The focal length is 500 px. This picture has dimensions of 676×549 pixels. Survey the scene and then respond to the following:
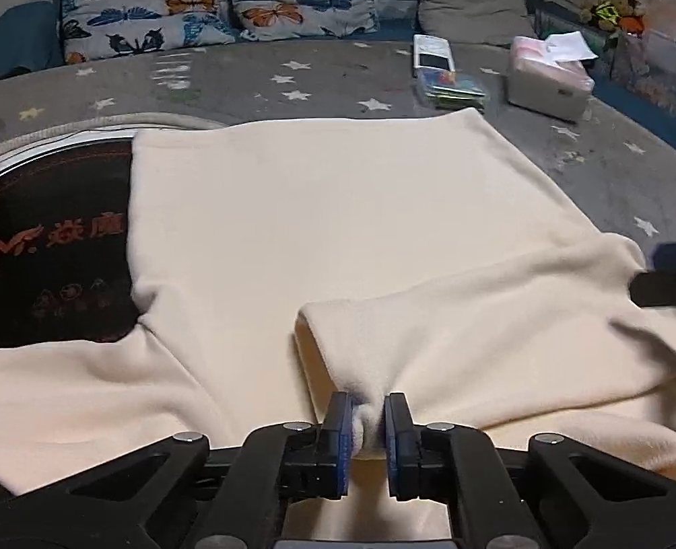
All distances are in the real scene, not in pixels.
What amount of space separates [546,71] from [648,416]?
15.27 inches

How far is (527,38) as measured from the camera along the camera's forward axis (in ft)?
1.68

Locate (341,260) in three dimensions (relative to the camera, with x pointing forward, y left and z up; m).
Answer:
(0.256, -0.002, 0.007)

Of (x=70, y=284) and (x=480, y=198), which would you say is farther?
(x=480, y=198)

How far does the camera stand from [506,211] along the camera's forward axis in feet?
1.00

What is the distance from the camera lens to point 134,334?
0.19 metres

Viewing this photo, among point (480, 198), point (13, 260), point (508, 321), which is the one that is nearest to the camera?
point (508, 321)

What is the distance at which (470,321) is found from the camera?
0.21 m

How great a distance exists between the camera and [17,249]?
0.823ft

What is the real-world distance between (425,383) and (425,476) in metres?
0.09

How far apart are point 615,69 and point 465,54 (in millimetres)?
1714

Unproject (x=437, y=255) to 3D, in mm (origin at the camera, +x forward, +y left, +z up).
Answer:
(265, -53, 10)

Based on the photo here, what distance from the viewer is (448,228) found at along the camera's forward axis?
28.5 centimetres

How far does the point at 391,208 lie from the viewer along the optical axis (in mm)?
294

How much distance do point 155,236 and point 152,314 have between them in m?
0.07

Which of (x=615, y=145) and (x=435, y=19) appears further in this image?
(x=435, y=19)

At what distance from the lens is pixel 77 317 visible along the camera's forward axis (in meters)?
0.22

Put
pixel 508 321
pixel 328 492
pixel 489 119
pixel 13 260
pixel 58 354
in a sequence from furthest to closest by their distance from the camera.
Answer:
pixel 489 119
pixel 13 260
pixel 508 321
pixel 58 354
pixel 328 492

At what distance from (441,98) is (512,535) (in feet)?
1.43

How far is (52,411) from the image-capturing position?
0.17 metres

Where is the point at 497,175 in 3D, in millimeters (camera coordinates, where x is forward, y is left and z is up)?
(339, -113, 71)

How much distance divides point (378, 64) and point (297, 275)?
37.9 cm

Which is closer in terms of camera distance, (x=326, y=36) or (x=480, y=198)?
(x=480, y=198)
